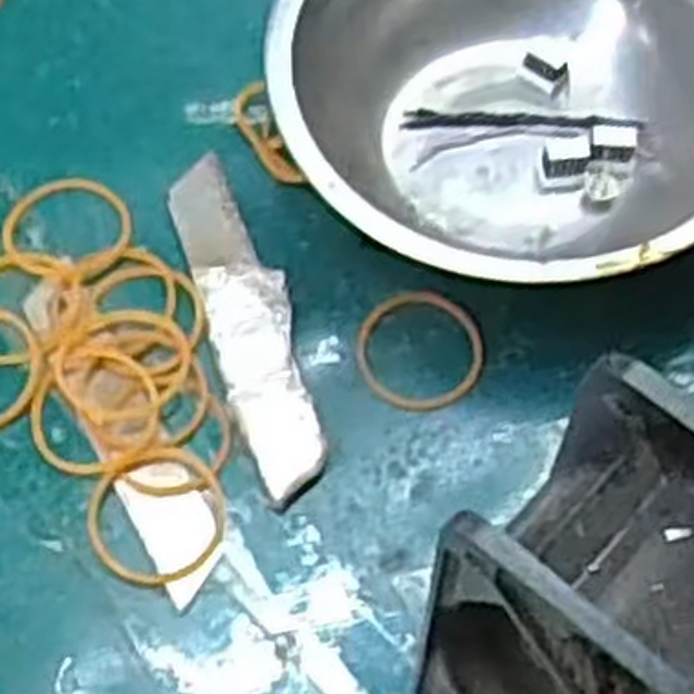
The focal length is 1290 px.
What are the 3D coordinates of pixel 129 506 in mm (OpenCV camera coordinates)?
(-53, 39, 309)

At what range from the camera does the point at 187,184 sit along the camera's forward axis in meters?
0.354

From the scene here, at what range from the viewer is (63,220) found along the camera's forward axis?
0.349 metres

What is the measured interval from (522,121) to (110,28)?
12.3cm

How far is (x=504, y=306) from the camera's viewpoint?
34.0cm

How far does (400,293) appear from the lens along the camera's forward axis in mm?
340

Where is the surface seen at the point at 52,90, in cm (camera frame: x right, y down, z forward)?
(-8.4, -7.3, 37.2)

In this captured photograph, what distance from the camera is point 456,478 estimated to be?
0.315 meters

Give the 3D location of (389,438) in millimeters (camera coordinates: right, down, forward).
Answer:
(10, 23, 320)

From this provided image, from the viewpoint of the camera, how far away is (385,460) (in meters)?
0.317

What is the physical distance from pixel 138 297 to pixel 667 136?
0.148m

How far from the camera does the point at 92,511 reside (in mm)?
308

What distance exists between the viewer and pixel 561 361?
1.087 feet

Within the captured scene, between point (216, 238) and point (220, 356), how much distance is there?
0.037 metres

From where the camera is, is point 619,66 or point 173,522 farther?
point 619,66

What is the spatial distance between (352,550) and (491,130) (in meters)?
0.127

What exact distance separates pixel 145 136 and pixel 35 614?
0.139 m

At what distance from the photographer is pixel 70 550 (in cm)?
30.4

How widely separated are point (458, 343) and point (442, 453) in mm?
31

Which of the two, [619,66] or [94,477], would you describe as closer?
[94,477]
